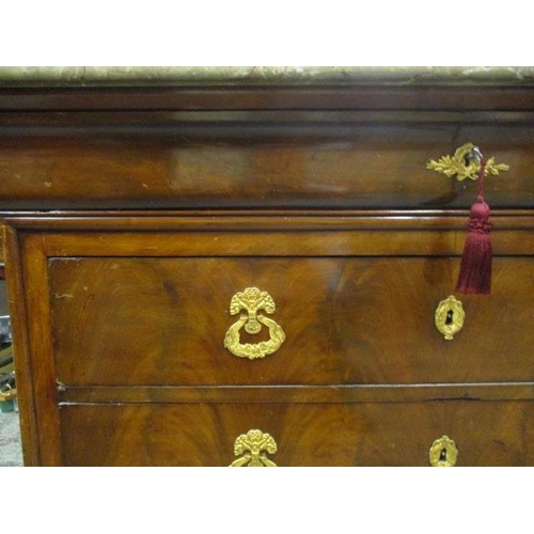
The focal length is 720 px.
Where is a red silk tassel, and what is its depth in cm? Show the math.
Location: (476, 247)
Edges: (473, 293), (484, 160)
Size in pixels = √((484 - 473)² + (293 - 160)²) = 133 px
Physical size ≈ 16.5 cm
Depth = focal length · physical size / size in pixels = 720 · 16.5 / 133 = 89.3 cm
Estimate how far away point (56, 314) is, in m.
0.948
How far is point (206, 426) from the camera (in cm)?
98.1
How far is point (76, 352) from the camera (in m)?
0.956
